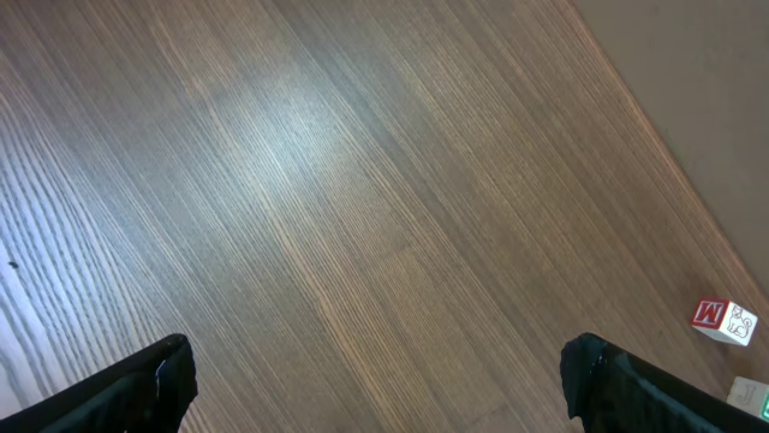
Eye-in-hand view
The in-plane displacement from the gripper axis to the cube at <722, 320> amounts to 12.0 inches right and 6.5 inches down.
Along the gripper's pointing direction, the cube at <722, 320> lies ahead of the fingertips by 8.0 inches.
